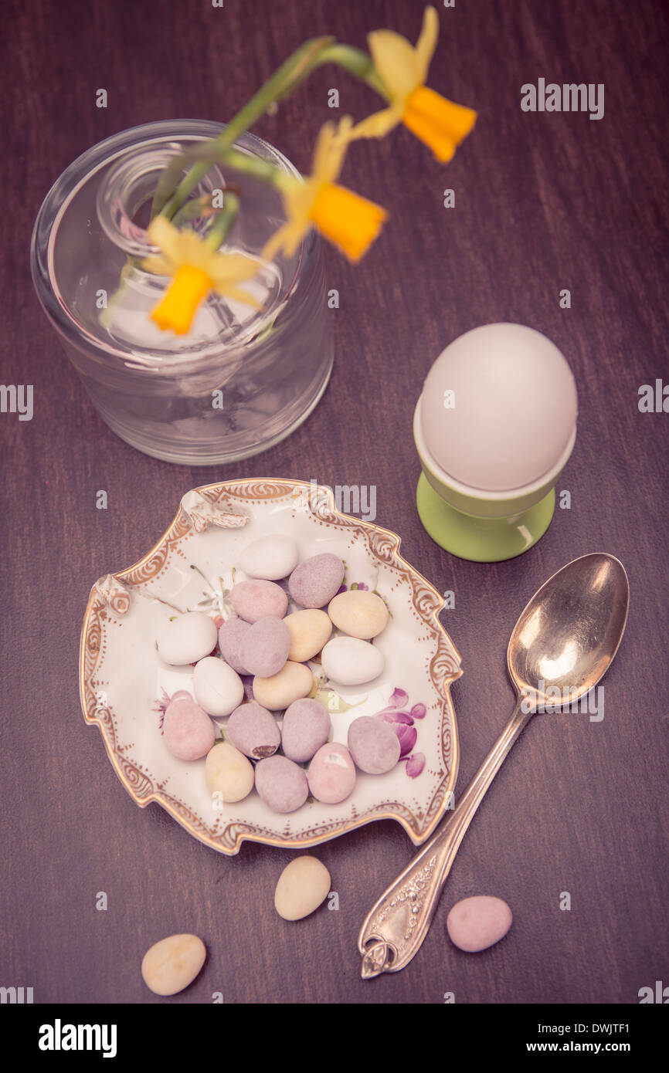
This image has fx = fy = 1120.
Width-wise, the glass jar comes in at 79 millimetres.
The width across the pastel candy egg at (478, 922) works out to 15 millimetres.
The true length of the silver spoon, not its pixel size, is 144 millimetres.
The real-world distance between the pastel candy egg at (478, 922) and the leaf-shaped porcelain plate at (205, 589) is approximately 123 millimetres.
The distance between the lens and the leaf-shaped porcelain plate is 335 millimetres.
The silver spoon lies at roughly 331 millimetres from the camera.
